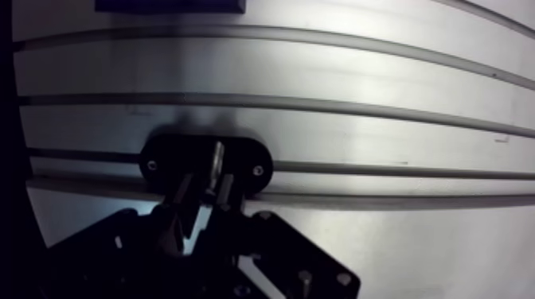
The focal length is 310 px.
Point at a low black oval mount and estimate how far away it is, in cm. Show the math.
Position in the image: (177, 155)
Opposite edges: (138, 163), (272, 167)
Apparent size = √((272 - 138)² + (167 - 163)²) = 134 px
Physical size ≈ 10.4 cm
Distance = focal length × physical size / apparent size = 310 × 10.4 / 134 = 24.1 cm
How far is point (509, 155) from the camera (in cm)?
23.9
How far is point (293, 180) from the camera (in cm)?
24.4
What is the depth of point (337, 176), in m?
0.243
